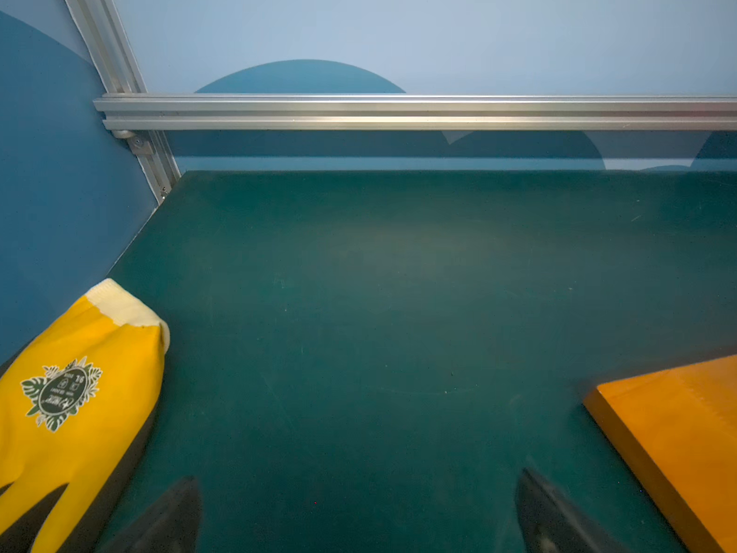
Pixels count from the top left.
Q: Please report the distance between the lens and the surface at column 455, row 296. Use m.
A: ~0.276 m.
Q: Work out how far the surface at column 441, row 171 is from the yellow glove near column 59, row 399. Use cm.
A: ~43.5 cm.
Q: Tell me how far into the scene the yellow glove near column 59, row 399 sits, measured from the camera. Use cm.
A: ~16.7 cm.
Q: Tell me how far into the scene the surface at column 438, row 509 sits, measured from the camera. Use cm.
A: ~15.9 cm.
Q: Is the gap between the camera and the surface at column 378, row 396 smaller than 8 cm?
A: No.
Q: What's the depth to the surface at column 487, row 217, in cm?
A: ~36.6 cm.
